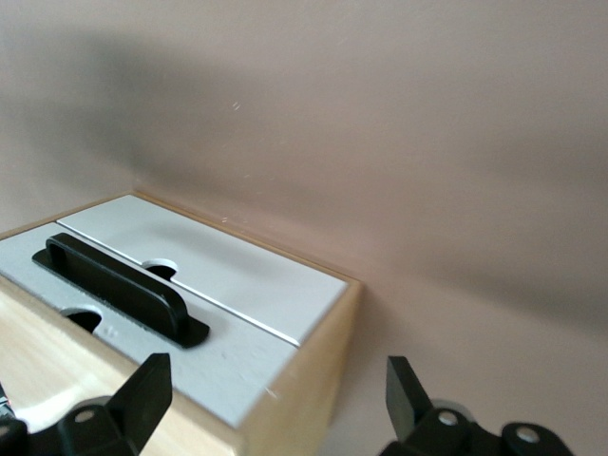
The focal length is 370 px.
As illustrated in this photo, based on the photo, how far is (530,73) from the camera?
242mm

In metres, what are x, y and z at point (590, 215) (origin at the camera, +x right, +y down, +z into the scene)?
(0.201, -0.010, 0.257)

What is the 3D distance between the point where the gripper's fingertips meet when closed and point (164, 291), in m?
0.153

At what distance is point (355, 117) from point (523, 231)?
0.161 m

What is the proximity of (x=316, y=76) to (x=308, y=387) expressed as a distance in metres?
0.265

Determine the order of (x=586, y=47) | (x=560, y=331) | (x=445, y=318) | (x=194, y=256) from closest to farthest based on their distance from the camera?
(x=586, y=47)
(x=560, y=331)
(x=445, y=318)
(x=194, y=256)

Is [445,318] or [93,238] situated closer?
[445,318]

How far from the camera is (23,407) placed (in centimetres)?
41.0

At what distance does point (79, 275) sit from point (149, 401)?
23.9 centimetres

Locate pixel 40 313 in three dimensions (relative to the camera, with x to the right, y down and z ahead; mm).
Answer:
(-210, 66, 287)

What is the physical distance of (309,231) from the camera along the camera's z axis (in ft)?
1.244

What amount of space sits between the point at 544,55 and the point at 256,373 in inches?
11.33

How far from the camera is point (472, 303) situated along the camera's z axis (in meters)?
0.326

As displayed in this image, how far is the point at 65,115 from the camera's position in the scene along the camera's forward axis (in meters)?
0.503

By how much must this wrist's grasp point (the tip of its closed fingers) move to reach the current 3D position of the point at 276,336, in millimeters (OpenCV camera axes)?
(-13, 26, 129)

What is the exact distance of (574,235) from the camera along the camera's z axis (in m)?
0.267

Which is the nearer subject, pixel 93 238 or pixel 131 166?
pixel 93 238

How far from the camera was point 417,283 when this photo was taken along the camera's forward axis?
345mm

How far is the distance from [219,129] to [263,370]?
245 mm

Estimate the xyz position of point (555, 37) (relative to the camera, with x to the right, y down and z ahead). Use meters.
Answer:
(0.157, -0.121, 0.230)

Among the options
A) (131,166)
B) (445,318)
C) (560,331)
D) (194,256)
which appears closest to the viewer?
(560,331)

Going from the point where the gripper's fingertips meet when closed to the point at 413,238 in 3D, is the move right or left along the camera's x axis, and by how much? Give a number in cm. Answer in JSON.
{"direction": "right", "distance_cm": 10.7}

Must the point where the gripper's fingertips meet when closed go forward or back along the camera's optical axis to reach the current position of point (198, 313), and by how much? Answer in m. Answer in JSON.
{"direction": "forward", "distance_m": 0.138}

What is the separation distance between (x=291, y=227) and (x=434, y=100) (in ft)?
0.608

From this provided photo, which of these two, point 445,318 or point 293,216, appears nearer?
point 445,318

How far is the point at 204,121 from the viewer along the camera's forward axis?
38.8cm

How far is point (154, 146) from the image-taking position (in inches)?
17.32
